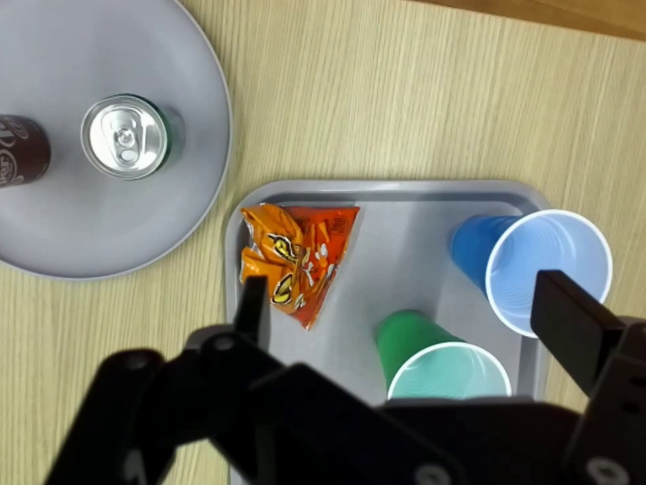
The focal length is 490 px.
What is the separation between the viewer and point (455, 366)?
427 mm

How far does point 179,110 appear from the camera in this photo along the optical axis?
1.354ft

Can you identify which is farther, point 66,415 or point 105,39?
point 66,415

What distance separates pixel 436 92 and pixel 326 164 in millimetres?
116

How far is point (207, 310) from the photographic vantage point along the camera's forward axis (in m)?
0.454

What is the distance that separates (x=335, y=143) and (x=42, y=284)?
0.290m

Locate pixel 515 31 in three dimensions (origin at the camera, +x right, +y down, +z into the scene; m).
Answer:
(0.170, -0.186, 0.436)

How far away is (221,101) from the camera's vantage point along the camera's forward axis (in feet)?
1.343

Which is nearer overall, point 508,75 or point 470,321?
point 508,75

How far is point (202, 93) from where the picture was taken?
1.344ft

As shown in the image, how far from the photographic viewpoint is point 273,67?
419 mm

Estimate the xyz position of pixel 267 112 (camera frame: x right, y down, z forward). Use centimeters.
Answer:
(-4.9, -11.3, 42.6)

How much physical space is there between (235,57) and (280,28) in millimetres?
45

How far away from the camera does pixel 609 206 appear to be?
477 mm

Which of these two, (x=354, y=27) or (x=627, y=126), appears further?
(x=627, y=126)

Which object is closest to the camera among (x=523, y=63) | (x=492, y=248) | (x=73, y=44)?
(x=492, y=248)

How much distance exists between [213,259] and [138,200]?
83 mm

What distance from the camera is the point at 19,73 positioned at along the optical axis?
0.394 meters

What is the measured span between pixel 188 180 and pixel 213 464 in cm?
27.8

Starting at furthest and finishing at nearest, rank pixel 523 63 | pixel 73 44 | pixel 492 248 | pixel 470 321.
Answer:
1. pixel 470 321
2. pixel 523 63
3. pixel 73 44
4. pixel 492 248

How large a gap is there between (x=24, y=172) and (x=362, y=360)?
33.3 cm

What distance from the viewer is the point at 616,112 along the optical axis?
1.511ft

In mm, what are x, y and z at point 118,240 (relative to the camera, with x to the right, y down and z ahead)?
(-181, -2, 428)
